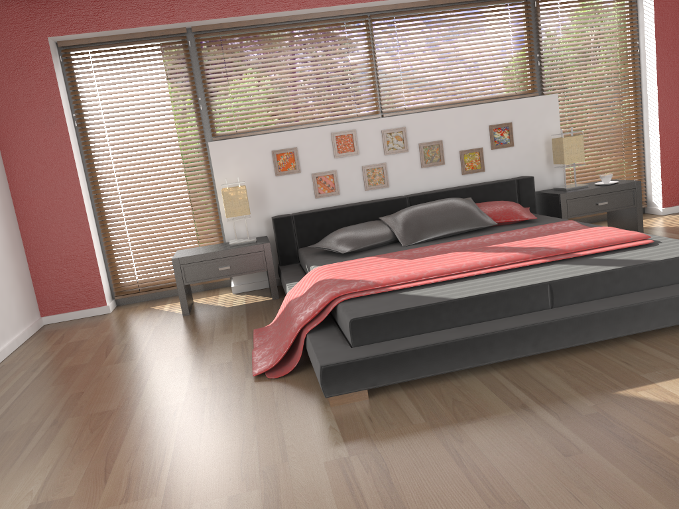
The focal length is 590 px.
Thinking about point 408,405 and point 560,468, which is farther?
point 408,405

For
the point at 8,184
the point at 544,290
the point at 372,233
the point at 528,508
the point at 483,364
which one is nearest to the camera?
the point at 528,508

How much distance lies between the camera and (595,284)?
266cm

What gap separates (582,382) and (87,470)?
6.24 ft

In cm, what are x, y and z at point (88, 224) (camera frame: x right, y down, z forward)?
(-193, -23, 453)

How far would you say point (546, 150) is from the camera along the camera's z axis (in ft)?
16.3

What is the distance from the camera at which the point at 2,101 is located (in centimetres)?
429

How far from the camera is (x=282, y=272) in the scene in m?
4.32

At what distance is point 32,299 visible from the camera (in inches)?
176

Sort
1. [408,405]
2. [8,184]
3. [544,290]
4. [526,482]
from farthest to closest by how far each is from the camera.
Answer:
1. [8,184]
2. [544,290]
3. [408,405]
4. [526,482]

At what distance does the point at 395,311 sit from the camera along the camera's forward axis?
253cm

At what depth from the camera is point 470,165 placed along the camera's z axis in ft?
16.0

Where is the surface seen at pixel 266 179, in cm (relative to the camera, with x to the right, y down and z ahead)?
(-57, -58, 461)

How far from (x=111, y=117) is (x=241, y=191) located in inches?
49.8

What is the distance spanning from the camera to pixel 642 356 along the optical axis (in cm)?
245

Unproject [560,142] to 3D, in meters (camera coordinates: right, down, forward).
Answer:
(1.77, -0.89, 4.70)

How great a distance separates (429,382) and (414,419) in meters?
0.33

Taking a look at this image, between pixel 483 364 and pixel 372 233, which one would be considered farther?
pixel 372 233

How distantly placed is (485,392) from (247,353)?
1.39 metres

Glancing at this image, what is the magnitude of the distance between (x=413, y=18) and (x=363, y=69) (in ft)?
2.02

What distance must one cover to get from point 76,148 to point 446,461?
3856 millimetres

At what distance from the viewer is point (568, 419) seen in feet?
6.67

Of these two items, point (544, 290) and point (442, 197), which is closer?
point (544, 290)
